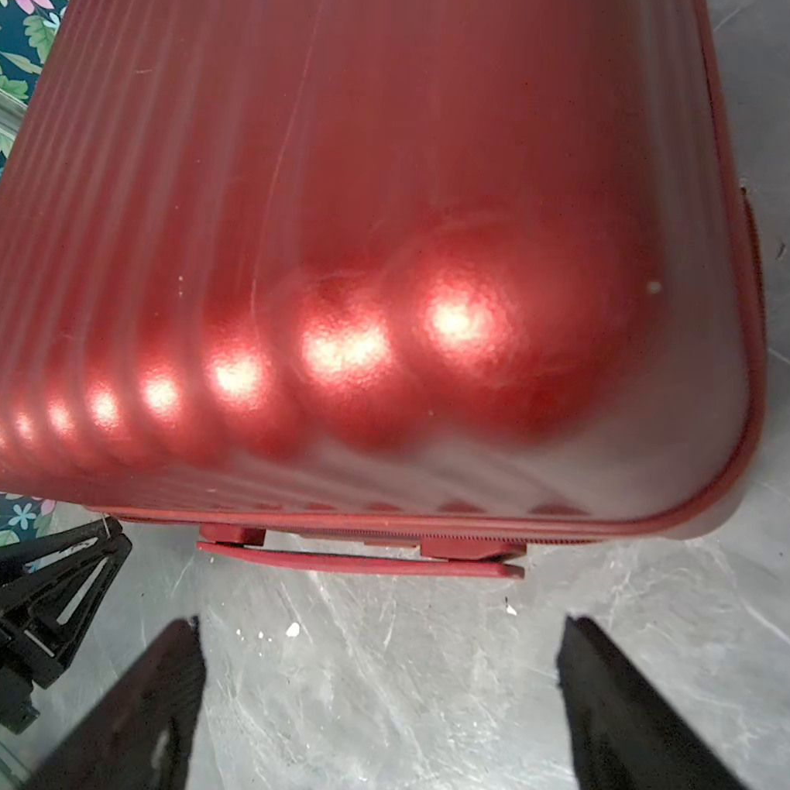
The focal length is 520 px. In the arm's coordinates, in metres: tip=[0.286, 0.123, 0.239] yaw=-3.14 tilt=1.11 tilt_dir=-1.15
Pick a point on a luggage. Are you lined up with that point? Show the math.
Luggage: pixel (359, 290)
Going straight down, the gripper lands at: (665, 640)
Gap right in the picture ≈ 0.020 m, ignoring height (the point only appears left of the landing spot because of the viewpoint)
Gap up in the picture ≈ 0.049 m
Picture right, in the arm's axes = (cos(yaw), sin(yaw)) = (cos(-3.14), sin(-3.14)) = (-1.000, -0.002)
Picture up, in the arm's axes = (-sin(yaw), cos(yaw)) = (0.002, -1.000)
Move = gap right × picture right + gap up × picture up = 0.020 × (-1.000, -0.002) + 0.049 × (0.002, -1.000) = (-0.020, -0.049) m
Goal = tip + move = (0.286, 0.123) + (-0.020, -0.049) = (0.266, 0.074) m
Length of the move = √((-0.020)² + (-0.049)²) = 0.053 m
Lined up (within 0.02 m)? 0.053 ≥ 0.02, so no
